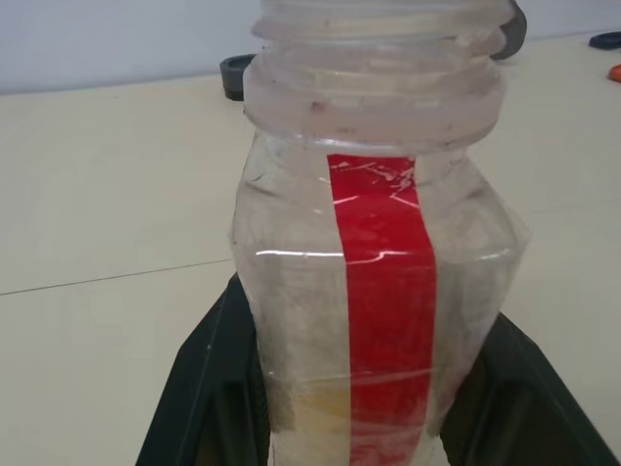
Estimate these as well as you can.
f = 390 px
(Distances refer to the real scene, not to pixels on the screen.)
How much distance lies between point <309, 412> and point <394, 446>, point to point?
0.6in
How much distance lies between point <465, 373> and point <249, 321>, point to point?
1.5in
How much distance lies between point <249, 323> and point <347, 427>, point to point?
0.9in
